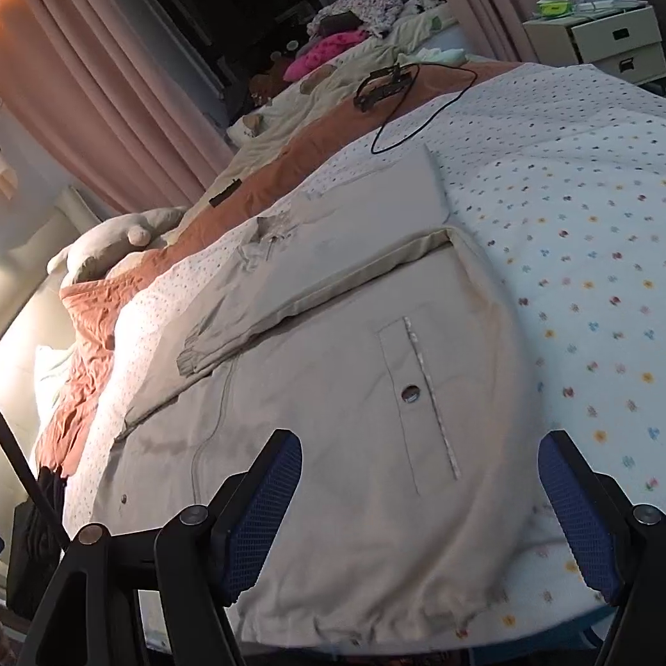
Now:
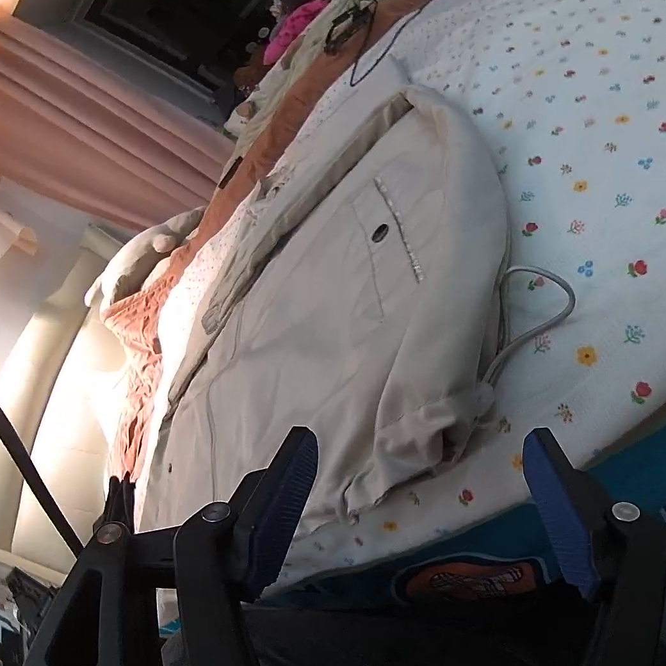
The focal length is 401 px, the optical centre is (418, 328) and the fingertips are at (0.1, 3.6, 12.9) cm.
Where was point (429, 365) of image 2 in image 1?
[474, 572]
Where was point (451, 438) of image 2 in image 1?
[475, 613]
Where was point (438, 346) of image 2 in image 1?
[483, 561]
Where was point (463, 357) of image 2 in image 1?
[497, 571]
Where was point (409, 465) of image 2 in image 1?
[442, 624]
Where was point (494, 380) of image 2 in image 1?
[504, 571]
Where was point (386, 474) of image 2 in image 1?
[423, 627]
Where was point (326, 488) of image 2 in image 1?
[357, 619]
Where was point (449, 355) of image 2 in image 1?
[489, 570]
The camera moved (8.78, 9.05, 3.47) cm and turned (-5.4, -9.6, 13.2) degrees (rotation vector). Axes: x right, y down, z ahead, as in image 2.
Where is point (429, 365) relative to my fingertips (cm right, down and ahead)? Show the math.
In image 1: (474, 572)
Lens distortion: too large to triangulate
Estimated depth ≈ 18.1 cm
Right of the camera = (x − centre x) × depth ÷ focal length = (429 − 418) × 18.1 ÷ 401 = 0.5 cm
Down from the camera = (y − centre y) × depth ÷ focal length = (365 − 328) × 18.1 ÷ 401 = 1.7 cm
Offset = (right, down, depth) − fingertips = (0.5, 1.7, 18.1) − (0.1, 3.6, 12.9) = (0.4, -1.9, 5.2) cm
Between the fingers? no
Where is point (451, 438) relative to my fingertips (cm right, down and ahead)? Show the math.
In image 1: (475, 613)
Lens distortion: too large to triangulate
Estimated depth ≈ 17.9 cm
Right of the camera ≈ 1.6 cm
Down from the camera ≈ 5.1 cm
Offset = (right, down, depth) − fingertips = (1.6, 5.1, 17.9) − (0.1, 3.6, 12.9) = (1.5, 1.5, 5.0) cm
Between the fingers? no
